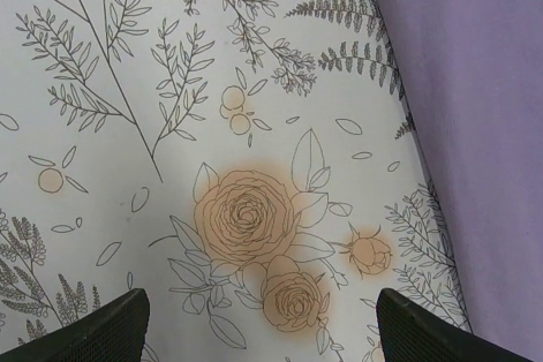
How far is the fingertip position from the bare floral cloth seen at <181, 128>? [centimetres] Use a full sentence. The Euclidean distance from the gripper fingertips to the bare floral cloth seen at <181, 128> is 7.5 cm.
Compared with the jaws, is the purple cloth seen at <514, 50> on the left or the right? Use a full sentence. The side of the gripper that the purple cloth seen at <514, 50> is on is the right.
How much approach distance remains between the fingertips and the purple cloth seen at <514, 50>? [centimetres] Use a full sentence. Along where the gripper points, the separation between its tips and the purple cloth seen at <514, 50> is 10.3 cm.
